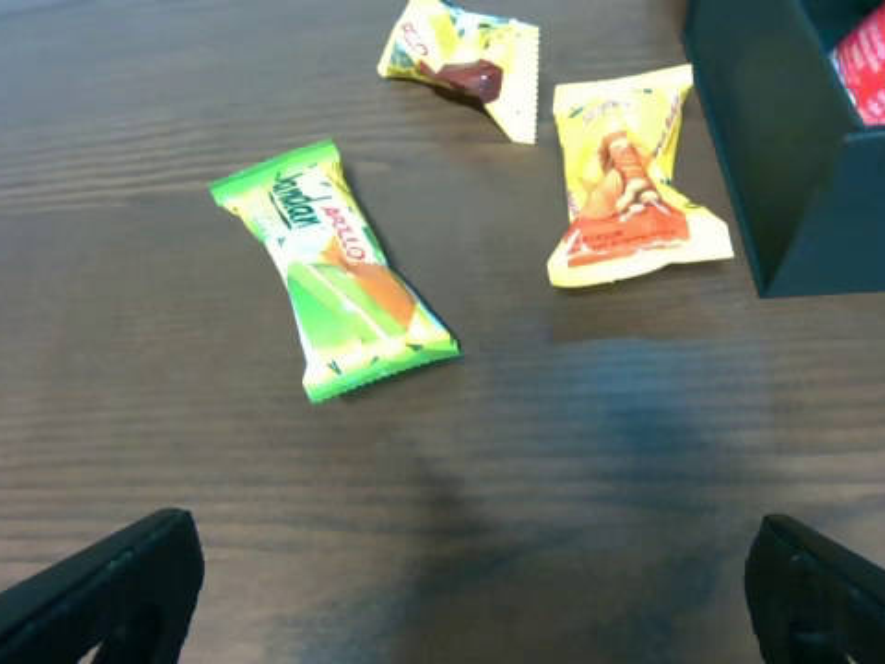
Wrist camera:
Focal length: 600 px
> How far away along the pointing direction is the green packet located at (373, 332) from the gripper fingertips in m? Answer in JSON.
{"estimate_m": 0.120}
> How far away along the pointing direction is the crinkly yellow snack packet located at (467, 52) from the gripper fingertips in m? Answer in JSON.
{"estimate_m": 0.249}
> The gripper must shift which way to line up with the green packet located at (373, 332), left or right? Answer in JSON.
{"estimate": "left"}
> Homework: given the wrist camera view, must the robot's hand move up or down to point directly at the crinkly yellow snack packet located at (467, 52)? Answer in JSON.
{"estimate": "up"}
